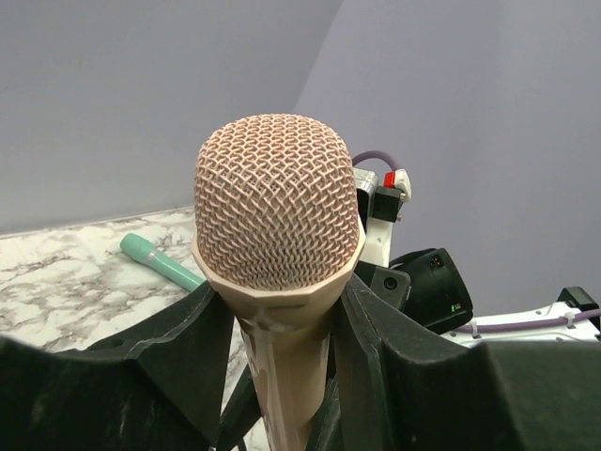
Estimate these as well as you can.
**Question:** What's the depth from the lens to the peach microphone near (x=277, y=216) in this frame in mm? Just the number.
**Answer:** 83

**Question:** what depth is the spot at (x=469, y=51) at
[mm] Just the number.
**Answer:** 713

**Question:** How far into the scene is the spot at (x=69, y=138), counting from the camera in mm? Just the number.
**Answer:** 615

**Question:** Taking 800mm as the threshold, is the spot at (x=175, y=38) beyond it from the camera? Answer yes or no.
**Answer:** no

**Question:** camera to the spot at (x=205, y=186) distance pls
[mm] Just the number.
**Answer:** 88

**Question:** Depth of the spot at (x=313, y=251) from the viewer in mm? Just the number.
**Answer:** 88

